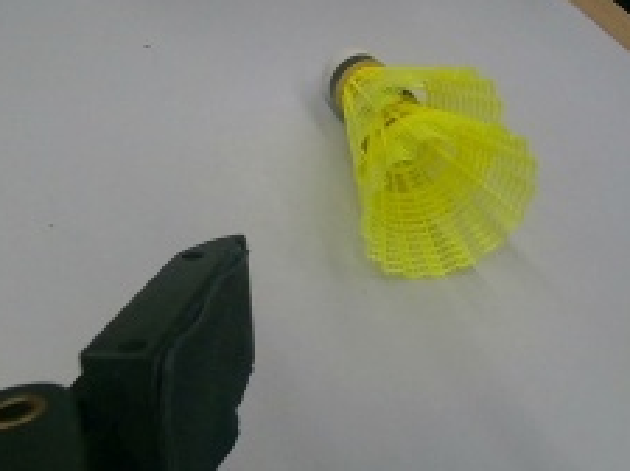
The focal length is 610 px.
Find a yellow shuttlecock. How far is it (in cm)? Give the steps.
Location: (443, 164)
Edge pixels: (417, 68), (465, 267)
Apparent size = sqrt((465 - 417)^2 + (267 - 68)^2) = 205 px
Actual size: about 7.6 cm
Distance from the camera = focal length * actual size / apparent size = 610 * 7.6 / 205 = 22.6 cm
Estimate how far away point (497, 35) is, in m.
0.360
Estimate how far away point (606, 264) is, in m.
0.262
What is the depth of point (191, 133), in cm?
23.5
